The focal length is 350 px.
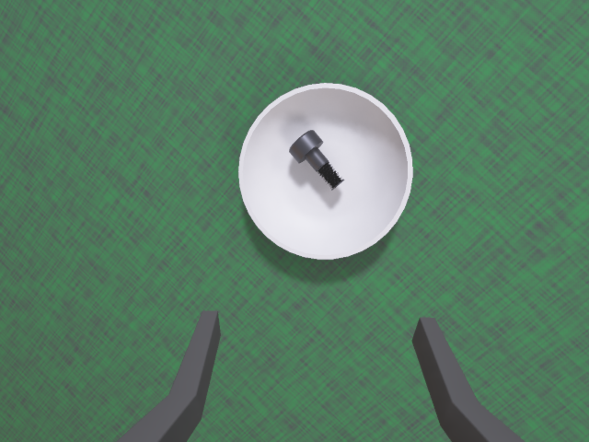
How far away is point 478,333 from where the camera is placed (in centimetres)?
25.2

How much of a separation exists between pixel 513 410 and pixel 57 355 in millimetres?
392

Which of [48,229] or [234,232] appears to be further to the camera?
[48,229]

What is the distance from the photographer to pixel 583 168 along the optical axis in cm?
22.5

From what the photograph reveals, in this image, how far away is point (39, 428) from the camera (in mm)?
344

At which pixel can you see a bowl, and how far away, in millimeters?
[304,193], 258 millimeters

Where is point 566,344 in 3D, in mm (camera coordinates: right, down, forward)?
(190, 87, 242)

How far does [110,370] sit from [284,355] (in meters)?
0.167

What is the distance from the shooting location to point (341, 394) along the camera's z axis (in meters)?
0.279

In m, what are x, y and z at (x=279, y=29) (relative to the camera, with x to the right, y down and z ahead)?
(-0.011, -0.138, 0.248)

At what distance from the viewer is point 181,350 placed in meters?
0.301

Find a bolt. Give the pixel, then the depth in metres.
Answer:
(315, 157), 0.235 metres

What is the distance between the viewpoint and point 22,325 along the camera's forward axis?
0.330 m

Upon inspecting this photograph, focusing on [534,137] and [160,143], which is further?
[160,143]

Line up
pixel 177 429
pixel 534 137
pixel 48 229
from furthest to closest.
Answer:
pixel 48 229
pixel 534 137
pixel 177 429

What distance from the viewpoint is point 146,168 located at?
0.283 m

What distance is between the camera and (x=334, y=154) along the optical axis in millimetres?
249

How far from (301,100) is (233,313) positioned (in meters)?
0.176

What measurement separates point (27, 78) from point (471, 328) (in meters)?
0.409
